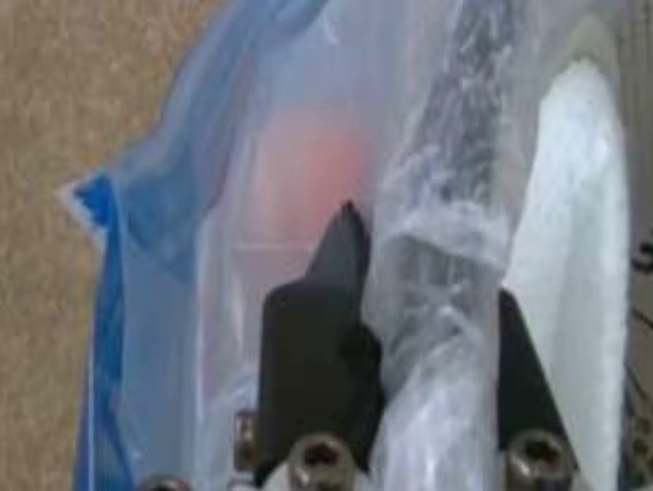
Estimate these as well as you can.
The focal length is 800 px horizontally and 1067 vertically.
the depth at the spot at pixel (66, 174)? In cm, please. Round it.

Somewhere near 43 centimetres.

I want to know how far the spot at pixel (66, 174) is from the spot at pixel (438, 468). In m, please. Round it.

~0.37 metres

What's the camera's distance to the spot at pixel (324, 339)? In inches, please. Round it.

About 5 inches from the camera.

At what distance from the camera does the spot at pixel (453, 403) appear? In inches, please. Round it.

Its depth is about 4 inches.

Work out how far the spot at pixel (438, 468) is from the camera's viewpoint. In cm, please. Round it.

Maybe 10 centimetres.

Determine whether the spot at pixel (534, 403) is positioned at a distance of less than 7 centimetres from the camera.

No.

